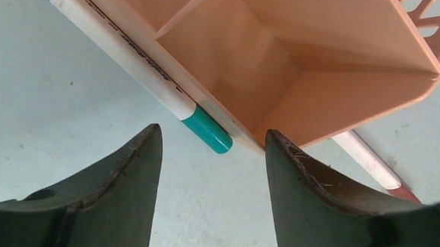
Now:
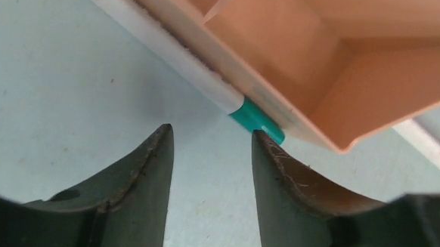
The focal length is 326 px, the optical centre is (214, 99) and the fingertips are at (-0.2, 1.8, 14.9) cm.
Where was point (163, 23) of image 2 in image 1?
[123, 33]
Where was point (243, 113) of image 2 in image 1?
[194, 120]
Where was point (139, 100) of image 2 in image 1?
[97, 103]
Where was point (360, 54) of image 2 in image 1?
[307, 72]
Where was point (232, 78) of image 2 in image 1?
[184, 88]
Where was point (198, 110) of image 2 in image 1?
[153, 115]
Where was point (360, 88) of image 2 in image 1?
[302, 103]
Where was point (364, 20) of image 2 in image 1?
[308, 42]
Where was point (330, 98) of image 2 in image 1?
[277, 110]
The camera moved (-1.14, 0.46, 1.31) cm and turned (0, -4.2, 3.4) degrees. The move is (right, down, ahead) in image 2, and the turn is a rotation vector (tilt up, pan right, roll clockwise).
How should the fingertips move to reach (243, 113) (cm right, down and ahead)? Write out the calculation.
In image 1: (194, 120)
Lens distortion: small
Corrected for the turn = (194, 120) rotated by (0, 4.2, -3.4) degrees = (219, 120)
Parallax in x = 219 − 243 = -24 px
Pixels from centre = 219 − 214 = 5 px
Depth = (focal length × move right − pixels from centre × move ahead) ÷ parallax = (326 × (-1.14) − 5 × 1.31) ÷ (-24) = (-371.64 − 6.55) ÷ (-24) = -378.19 ÷ (-24) = 15.8 cm
Right of the camera = (x − centre x) × depth ÷ focal length = (243 − 214) × 15.8 ÷ 326 = 1.4 cm
Down from the camera = (y − centre y) × depth ÷ focal length = (113 − 99) × 15.8 ÷ 326 = 0.7 cm
From the fingertips = (right, down, depth) − fingertips = (1.4, 0.7, 15.8) − (-0.2, 1.8, 14.9) = (1.6, -1.1, 0.9) cm
Is that point where the fingertips would close? maybe
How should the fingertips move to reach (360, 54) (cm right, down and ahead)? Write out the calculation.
In image 1: (307, 72)
Lens distortion: small
Corrected for the turn = (307, 72) rotated by (0, 4.2, -3.4) degrees = (332, 65)
Parallax in x = 332 − 360 = -28 px
Pixels from centre = 332 − 214 = 118 px
Depth = (focal length × move right − pixels from centre × move ahead) ÷ parallax = (326 × (-1.14) − 118 × 1.31) ÷ (-28) = (-371.64 − 154.58) ÷ (-28) = -526.22 ÷ (-28) = 18.8 cm
Right of the camera = (x − centre x) × depth ÷ focal length = (360 − 214) × 18.8 ÷ 326 = 8.4 cm
Down from the camera = (y − centre y) × depth ÷ focal length = (54 − 99) × 18.8 ÷ 326 = -2.6 cm
From the fingertips = (right, down, depth) − fingertips = (8.4, -2.6, 18.8) − (-0.2, 1.8, 14.9) = (8.6, -4.4, 3.9) cm
Is that point where the fingertips would close? no
